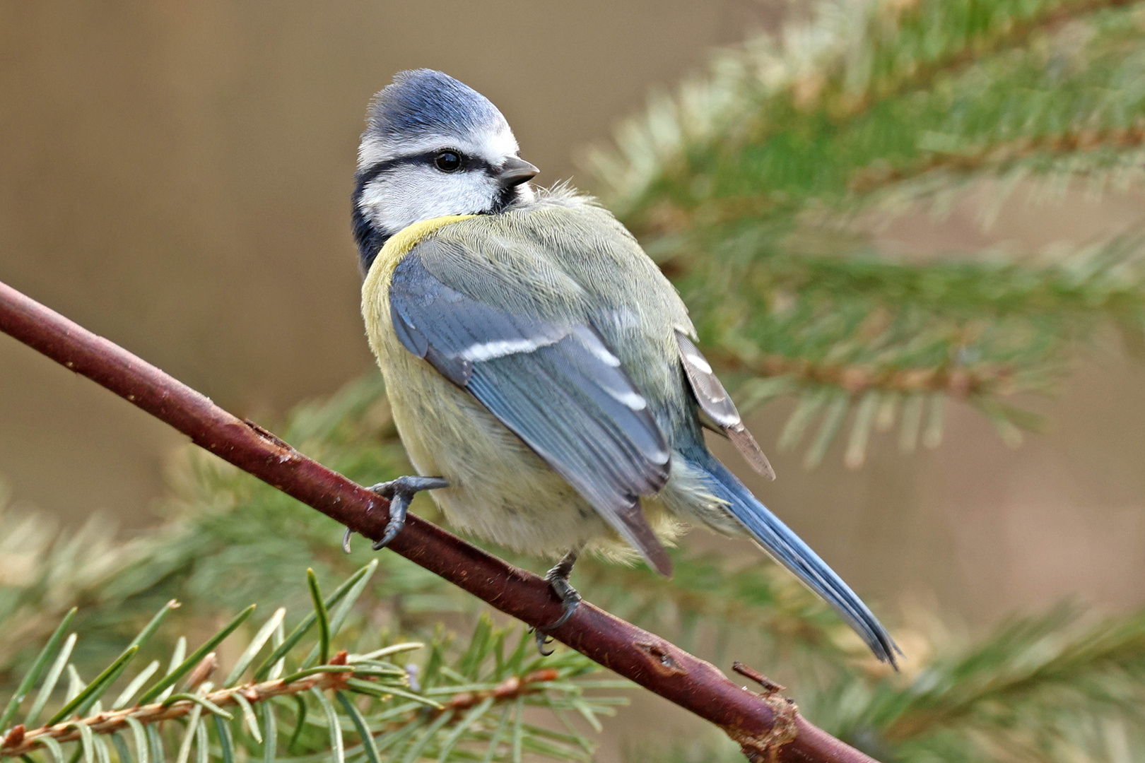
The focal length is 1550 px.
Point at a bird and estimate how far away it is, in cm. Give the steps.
Position in the image: (544, 357)
Endpoints: (365, 128), (892, 663)
Span in pixels = √((892 - 365)² + (663 - 128)²) = 751 px
Actual span ≈ 11.0 cm
Depth = focal length × actual span / span in pixels = 1550 × 11.0 / 751 = 22.7 cm
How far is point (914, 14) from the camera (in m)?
0.261
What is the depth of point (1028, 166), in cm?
25.1
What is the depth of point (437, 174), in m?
0.269
